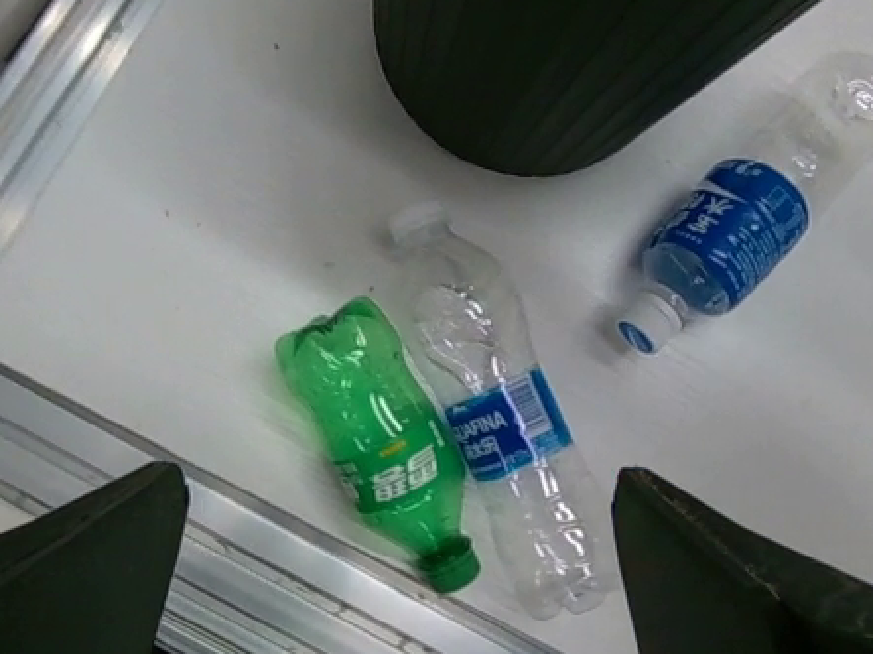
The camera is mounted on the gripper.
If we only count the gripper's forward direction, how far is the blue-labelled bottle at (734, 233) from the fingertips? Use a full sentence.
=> For the fingertips to be even with the blue-labelled bottle at (734, 233), the arm must advance 0.249 m.
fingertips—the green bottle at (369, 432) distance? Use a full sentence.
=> The distance separating the green bottle at (369, 432) from the fingertips is 0.231 m.
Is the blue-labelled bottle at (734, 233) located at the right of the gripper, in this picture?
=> yes
